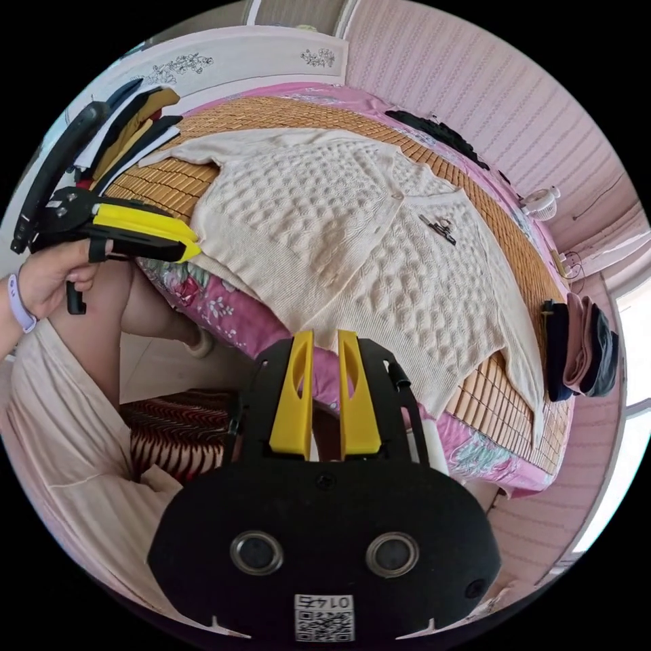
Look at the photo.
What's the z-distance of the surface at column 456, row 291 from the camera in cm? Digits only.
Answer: 24.2
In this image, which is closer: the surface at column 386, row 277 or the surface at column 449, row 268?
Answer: surface at column 386, row 277
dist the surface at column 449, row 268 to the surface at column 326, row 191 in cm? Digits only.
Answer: 22.3
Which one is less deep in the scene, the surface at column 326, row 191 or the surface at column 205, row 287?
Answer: surface at column 205, row 287
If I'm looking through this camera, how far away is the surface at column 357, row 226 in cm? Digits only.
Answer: 22.4
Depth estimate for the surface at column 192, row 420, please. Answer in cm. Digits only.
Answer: 22.8
